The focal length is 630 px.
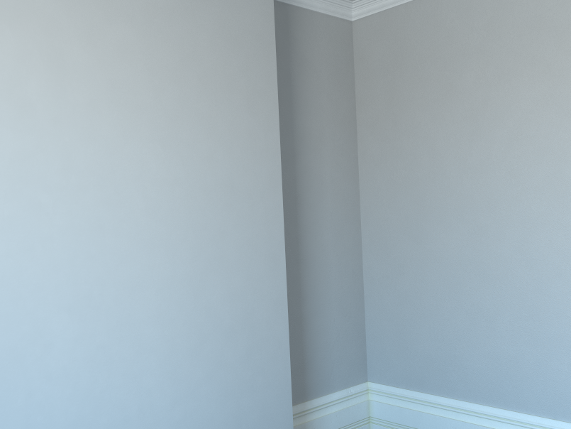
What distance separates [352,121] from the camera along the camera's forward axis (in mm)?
3994

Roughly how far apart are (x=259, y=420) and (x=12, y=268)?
1389mm

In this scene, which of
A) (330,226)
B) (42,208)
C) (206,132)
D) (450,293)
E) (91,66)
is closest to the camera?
(42,208)

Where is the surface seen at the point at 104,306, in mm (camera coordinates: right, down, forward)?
(-723, 368, 2525)

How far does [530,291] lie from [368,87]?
5.21ft

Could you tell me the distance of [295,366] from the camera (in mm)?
3585

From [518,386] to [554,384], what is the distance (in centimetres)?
20

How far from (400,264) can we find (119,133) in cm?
192

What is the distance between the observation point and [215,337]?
2.88 m

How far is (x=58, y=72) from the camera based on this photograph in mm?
2440

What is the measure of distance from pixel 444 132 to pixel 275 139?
1.02m

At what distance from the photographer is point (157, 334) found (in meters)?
2.68

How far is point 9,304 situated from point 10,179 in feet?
1.48

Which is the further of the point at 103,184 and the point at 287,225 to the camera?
the point at 287,225

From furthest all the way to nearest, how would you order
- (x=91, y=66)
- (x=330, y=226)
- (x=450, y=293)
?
1. (x=330, y=226)
2. (x=450, y=293)
3. (x=91, y=66)

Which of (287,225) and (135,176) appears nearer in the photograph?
(135,176)

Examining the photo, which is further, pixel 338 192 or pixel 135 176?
pixel 338 192

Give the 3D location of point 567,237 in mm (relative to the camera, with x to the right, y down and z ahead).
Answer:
(1376, 112, 3032)

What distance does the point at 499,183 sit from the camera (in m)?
3.29

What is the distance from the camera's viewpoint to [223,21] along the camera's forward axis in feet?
9.77

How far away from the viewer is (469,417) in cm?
343

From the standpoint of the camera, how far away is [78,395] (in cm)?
244

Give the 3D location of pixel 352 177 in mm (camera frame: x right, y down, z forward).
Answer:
(426, -230, 3975)
